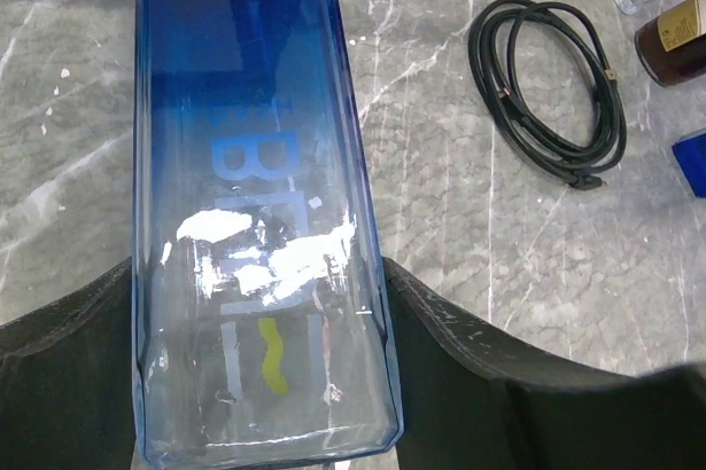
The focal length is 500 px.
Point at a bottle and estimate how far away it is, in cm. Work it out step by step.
Position in the image: (255, 192)
Endpoints: (133, 204), (369, 196)
Size in the image = √((369 − 133)² + (204 − 196)²) = 236 px
Physical size ≈ 6.0 cm
Depth = focal length × physical size ÷ size in the image = 500 × 6.0 ÷ 236 = 12.7 cm
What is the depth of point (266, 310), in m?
0.116
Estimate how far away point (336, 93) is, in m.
0.139
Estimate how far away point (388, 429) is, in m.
0.109
